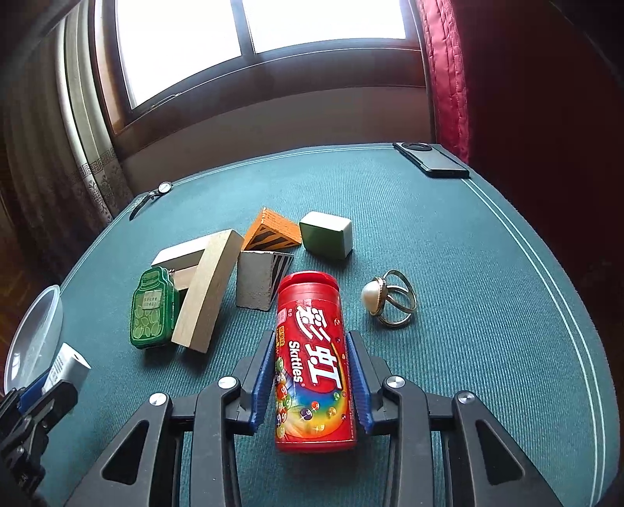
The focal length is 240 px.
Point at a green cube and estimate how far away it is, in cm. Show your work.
Pixel: (326, 234)
Edge pixels: (300, 229), (352, 241)
Size in pixels = √((352 − 300)² + (241 − 229)²) = 53 px
Physical size ≈ 4.4 cm
Depth = focal length × physical size ÷ size in pixels = 240 × 4.4 ÷ 53 = 19.9 cm
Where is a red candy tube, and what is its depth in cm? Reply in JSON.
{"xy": [312, 381], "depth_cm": 9.2}
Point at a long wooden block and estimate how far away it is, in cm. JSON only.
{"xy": [206, 289], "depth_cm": 14.9}
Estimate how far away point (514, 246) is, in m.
0.176
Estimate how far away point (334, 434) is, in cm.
8.0
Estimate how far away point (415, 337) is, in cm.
13.7
